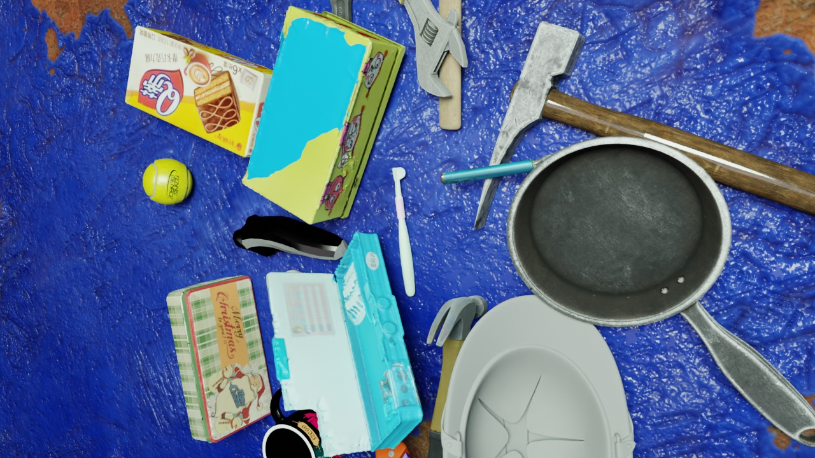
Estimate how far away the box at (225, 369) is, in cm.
79.1
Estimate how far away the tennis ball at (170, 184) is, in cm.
83.0
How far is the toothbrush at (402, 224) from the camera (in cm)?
69.2
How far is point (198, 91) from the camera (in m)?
0.746
